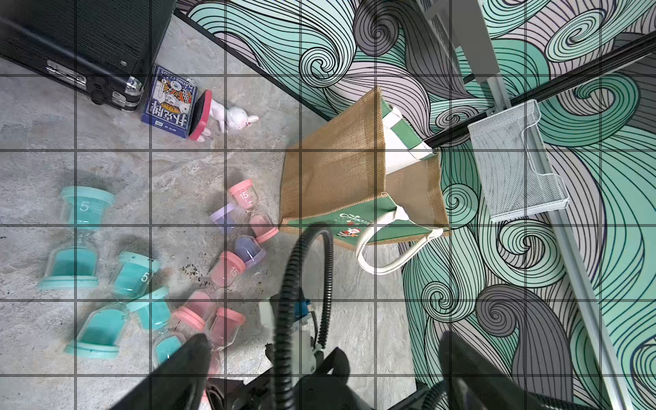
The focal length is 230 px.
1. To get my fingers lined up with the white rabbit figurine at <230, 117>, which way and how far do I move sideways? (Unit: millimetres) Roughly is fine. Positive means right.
-162
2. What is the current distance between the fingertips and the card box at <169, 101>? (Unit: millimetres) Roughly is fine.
404
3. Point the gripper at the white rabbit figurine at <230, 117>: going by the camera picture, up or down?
up
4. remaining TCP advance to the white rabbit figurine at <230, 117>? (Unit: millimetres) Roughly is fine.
366
